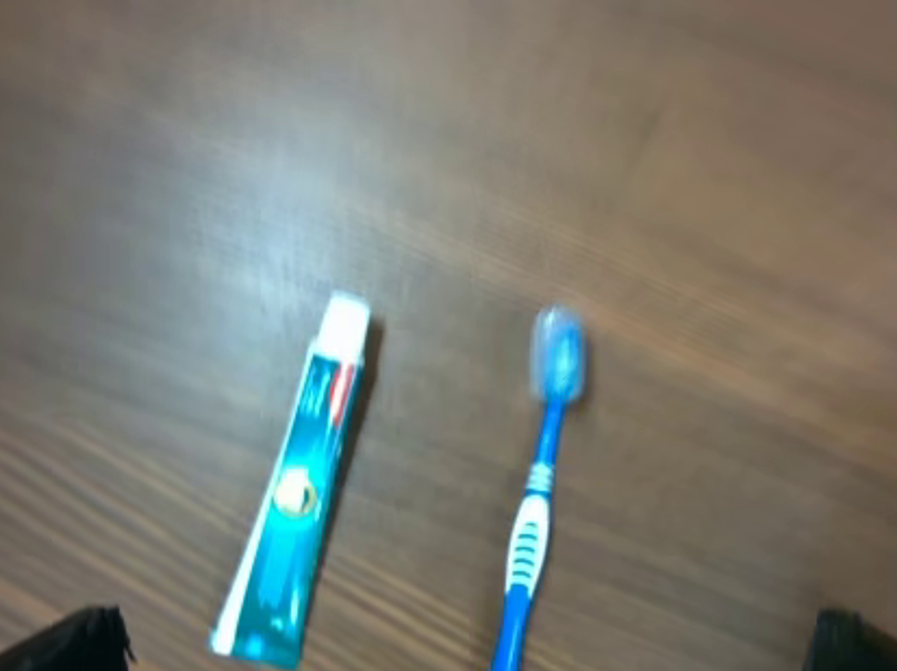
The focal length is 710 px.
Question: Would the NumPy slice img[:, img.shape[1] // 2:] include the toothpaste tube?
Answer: No

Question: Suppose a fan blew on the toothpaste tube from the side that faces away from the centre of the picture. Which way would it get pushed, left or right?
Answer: Right

